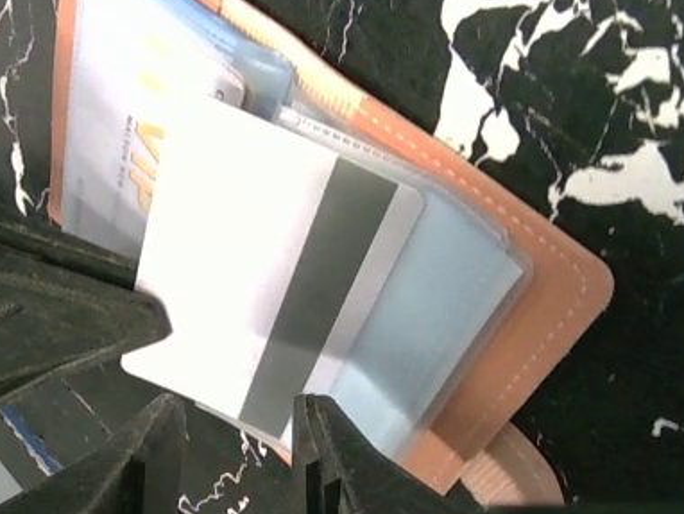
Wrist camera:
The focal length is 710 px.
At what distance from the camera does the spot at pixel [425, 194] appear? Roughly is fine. 14 centimeters
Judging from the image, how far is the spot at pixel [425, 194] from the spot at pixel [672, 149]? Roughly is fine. 4 centimeters
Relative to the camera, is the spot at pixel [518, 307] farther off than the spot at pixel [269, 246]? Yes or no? No
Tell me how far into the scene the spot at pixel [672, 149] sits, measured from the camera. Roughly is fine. 11 centimeters
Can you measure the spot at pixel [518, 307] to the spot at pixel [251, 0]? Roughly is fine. 9 centimeters
